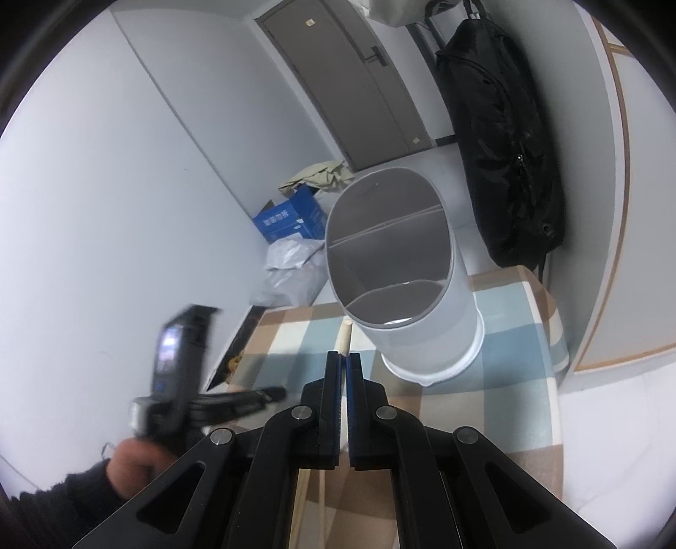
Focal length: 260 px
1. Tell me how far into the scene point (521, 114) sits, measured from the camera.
201 mm.
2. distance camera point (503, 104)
200 mm.
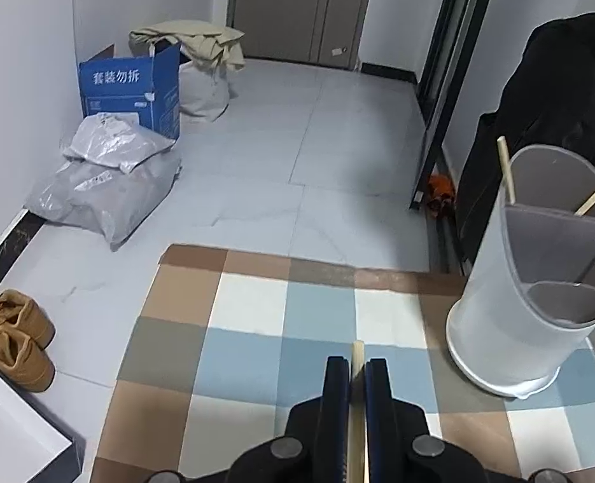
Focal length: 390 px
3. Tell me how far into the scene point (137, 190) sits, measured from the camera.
927 mm.
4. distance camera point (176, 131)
1283 mm.
